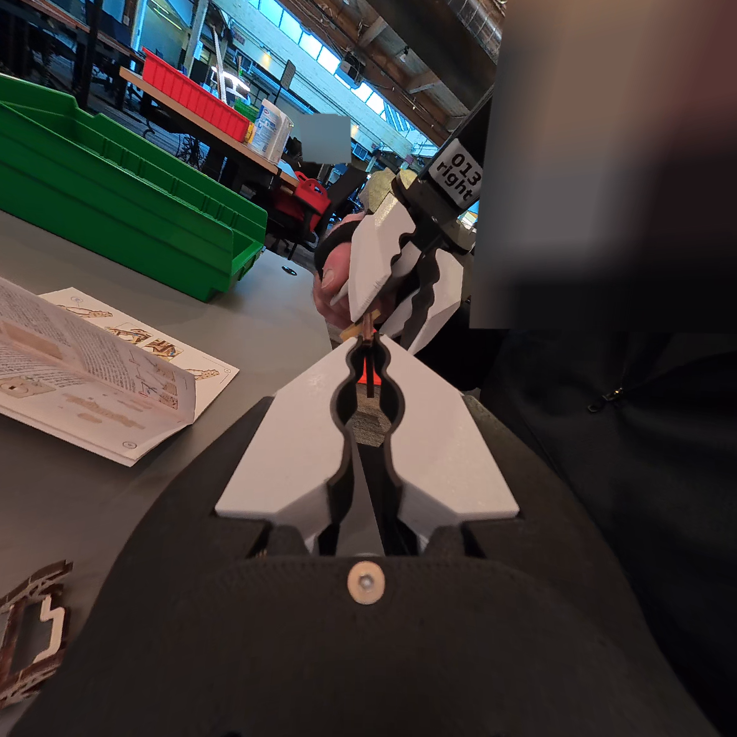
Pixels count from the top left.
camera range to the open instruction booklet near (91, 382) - 0.208 metres.
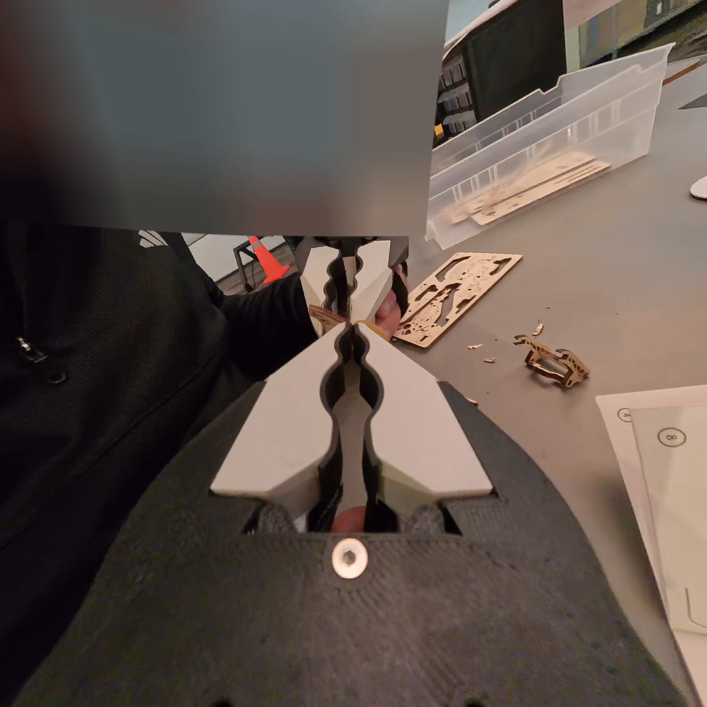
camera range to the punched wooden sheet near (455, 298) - 0.328 metres.
